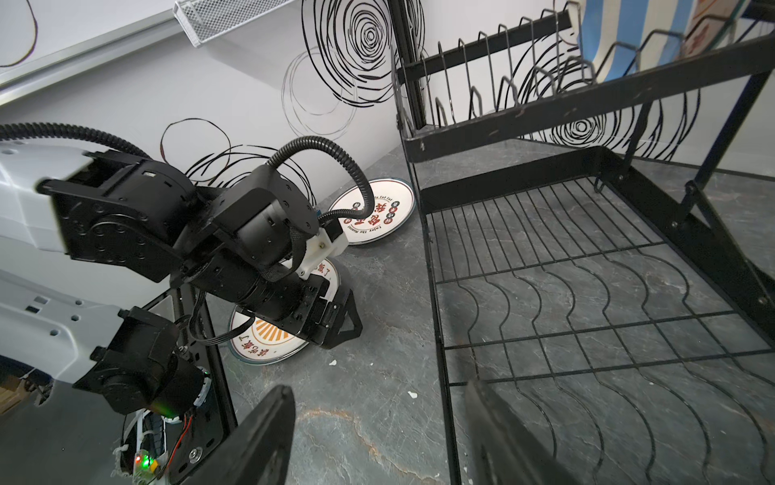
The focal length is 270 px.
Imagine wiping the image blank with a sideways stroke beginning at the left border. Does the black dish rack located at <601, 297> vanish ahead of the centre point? No
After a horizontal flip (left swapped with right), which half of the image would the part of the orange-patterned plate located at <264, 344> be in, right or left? Right
